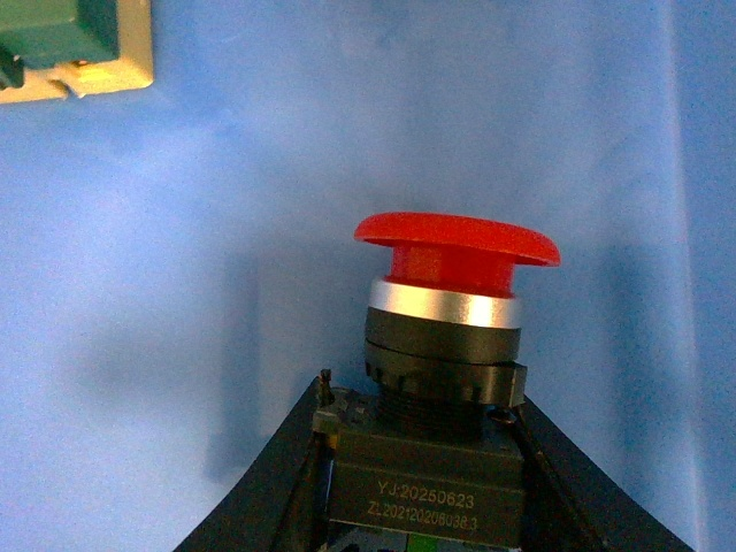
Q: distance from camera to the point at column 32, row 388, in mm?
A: 120
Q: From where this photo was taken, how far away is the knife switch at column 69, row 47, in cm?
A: 9.5
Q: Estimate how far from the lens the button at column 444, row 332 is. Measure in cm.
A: 7.8
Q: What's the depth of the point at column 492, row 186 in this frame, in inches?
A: 4.5
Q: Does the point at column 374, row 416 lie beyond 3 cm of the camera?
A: Yes.
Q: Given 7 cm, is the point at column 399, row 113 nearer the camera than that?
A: No.
